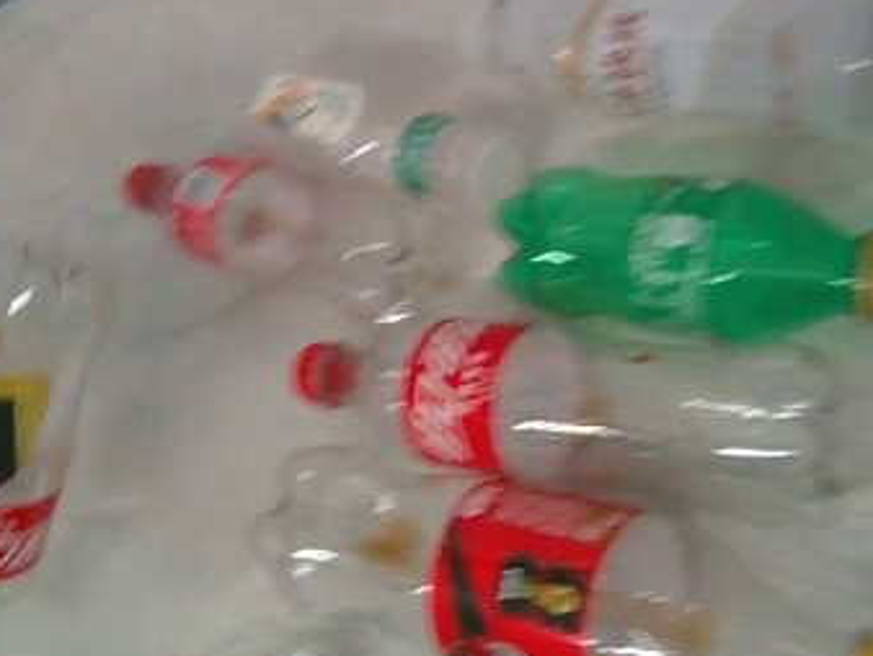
Query: When a scanner sweeps this picture from top to bottom, does it reach the red cap at (x=326, y=368) later than the white-capped bottle at (x=825, y=50)?
A) yes
B) no
Result: A) yes
Query: If we want the white-capped bottle at (x=825, y=50) and the red cap at (x=326, y=368) less likely to touch, which way should the white-capped bottle at (x=825, y=50) be nudged sideways in the picture, right or left?
A) right
B) left
Result: A) right
Query: If the red cap at (x=326, y=368) tows the white-capped bottle at (x=825, y=50) behind it, which way is the pair heading in the image, left or right?
A) left
B) right
Result: A) left
